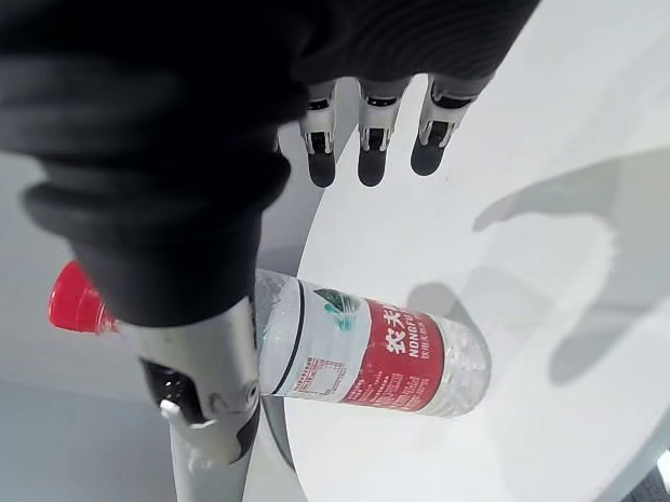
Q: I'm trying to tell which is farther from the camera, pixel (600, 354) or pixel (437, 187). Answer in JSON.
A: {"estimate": "pixel (437, 187)"}
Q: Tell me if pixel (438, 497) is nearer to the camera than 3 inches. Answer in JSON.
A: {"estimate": false}
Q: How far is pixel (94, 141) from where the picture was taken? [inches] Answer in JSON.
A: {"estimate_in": 1.6}
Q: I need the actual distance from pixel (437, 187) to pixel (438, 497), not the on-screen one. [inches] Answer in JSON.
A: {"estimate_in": 9.0}
